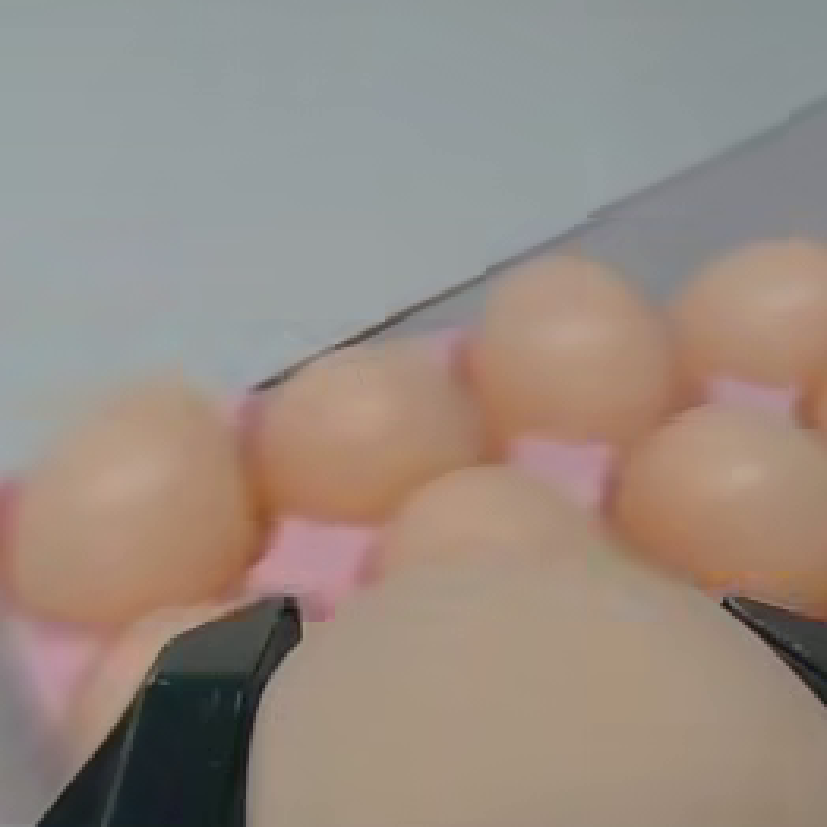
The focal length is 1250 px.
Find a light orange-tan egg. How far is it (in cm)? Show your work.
Pixel: (137, 516)
Edges: (8, 538), (246, 472)
Span in pixels = √((246 − 8)² + (538 − 472)²) = 247 px
Physical span ≈ 3.8 cm
Distance = focal length × physical span / span in pixels = 1250 × 3.8 / 247 = 19.2 cm
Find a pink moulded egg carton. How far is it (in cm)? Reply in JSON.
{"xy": [310, 557], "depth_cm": 18.9}
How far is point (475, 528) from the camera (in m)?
0.17
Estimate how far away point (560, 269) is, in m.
0.23
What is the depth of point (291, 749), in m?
0.07
